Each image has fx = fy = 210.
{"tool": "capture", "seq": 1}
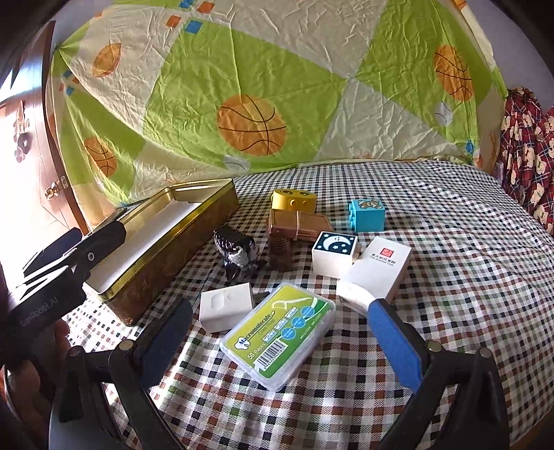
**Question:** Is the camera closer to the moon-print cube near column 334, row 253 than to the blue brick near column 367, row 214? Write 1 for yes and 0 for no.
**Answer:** 1

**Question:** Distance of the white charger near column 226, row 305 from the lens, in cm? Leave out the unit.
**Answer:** 16.7

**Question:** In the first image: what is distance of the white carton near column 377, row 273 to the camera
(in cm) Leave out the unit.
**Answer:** 15.8

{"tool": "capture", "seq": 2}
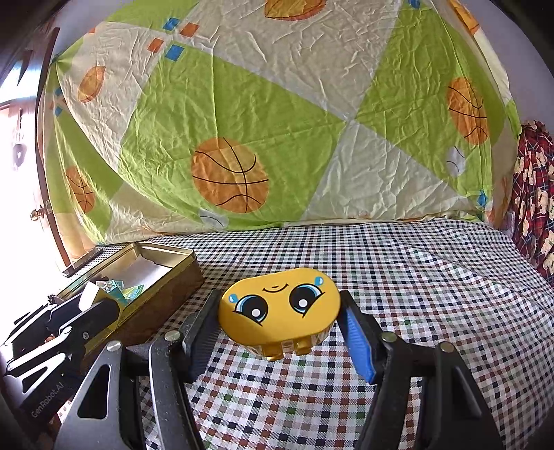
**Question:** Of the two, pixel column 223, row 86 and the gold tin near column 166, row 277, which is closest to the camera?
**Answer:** gold tin near column 166, row 277

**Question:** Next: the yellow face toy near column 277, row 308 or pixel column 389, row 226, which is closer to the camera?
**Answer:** yellow face toy near column 277, row 308

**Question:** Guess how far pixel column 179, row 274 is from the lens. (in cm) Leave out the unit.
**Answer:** 25.4

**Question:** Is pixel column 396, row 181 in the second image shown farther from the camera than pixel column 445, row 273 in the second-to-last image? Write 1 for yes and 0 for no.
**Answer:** 1

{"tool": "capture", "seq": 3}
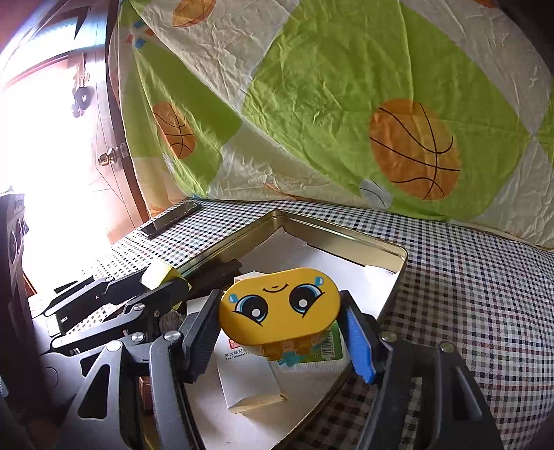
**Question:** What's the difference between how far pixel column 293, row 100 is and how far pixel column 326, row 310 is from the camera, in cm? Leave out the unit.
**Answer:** 19.4

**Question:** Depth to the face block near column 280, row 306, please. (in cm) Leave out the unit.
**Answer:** 10.0

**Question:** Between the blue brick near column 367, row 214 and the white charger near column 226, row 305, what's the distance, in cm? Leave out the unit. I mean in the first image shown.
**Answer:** 18.2

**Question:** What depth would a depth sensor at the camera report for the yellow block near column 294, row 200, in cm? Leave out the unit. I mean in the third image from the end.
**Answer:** 26.8

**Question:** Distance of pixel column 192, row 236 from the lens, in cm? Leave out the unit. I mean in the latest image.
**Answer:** 37.9

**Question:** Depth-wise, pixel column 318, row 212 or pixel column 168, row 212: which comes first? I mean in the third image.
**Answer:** pixel column 318, row 212

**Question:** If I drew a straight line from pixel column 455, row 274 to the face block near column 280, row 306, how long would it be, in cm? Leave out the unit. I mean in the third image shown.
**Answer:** 25.9

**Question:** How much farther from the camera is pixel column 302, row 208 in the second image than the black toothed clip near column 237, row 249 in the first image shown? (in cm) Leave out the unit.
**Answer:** 21.9

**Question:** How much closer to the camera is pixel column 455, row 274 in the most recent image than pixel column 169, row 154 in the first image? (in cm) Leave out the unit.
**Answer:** 28.5

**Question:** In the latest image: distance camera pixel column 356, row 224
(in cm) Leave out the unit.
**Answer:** 33.9

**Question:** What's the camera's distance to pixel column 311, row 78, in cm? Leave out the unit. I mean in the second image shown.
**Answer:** 29.6

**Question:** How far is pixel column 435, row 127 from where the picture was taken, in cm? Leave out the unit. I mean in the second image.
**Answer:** 29.6

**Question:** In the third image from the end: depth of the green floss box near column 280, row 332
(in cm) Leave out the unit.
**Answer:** 13.3

